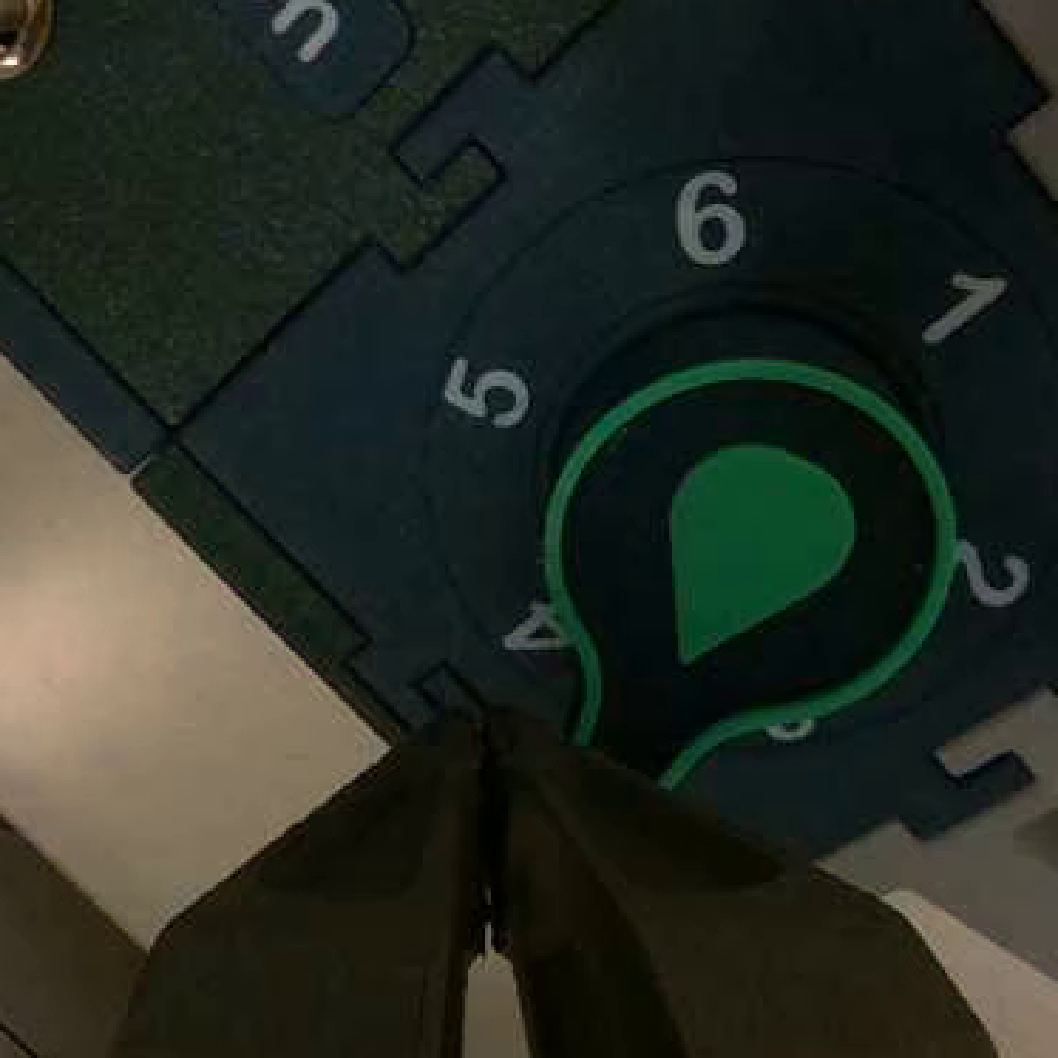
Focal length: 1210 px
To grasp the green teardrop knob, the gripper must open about 0.041m.
